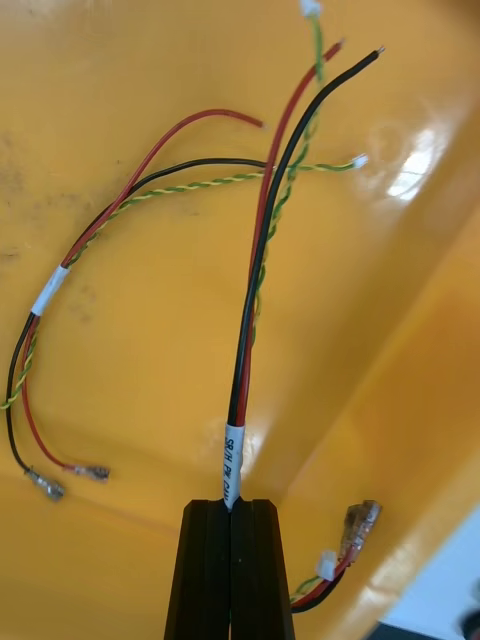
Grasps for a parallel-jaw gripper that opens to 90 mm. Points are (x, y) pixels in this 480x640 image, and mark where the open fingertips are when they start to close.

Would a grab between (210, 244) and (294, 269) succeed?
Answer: Yes

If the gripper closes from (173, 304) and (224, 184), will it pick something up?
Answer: No

